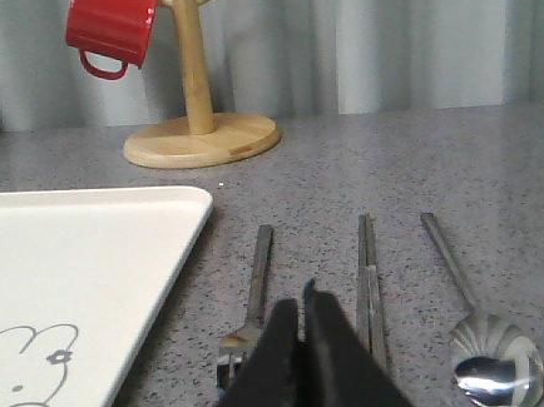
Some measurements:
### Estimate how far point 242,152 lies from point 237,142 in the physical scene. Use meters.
0.015 meters

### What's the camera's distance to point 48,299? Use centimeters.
35.1 centimeters

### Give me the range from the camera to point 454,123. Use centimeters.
59.9 centimeters

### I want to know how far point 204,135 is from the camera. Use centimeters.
59.1 centimeters

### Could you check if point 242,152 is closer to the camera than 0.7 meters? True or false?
true

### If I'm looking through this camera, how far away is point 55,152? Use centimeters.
61.7 centimeters

